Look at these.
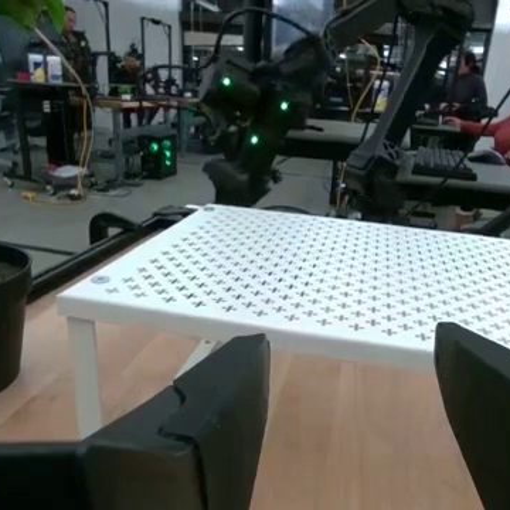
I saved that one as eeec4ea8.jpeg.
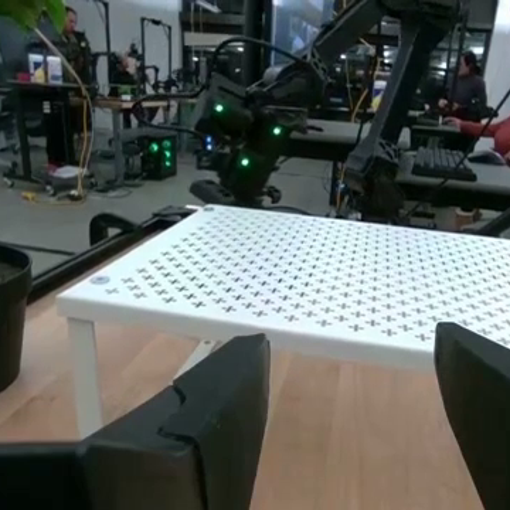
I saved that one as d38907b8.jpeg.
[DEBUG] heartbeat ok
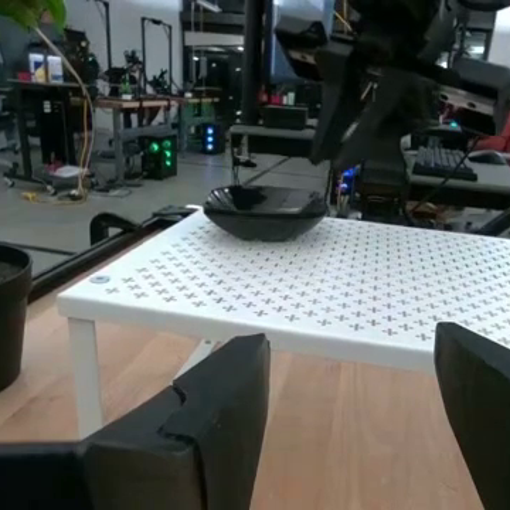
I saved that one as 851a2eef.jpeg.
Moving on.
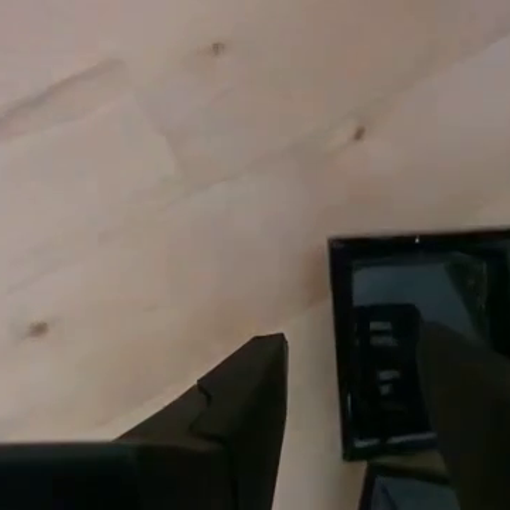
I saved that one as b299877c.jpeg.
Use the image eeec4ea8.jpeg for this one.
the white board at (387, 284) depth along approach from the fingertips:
0.166 meters
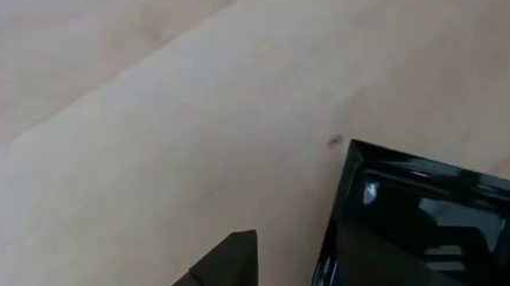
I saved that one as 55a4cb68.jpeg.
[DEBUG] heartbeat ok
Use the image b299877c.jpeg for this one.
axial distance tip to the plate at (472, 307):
0.033 meters
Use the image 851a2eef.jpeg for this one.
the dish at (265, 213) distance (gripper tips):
0.234 meters
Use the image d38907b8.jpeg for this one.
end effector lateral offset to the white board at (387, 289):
0.038 meters right
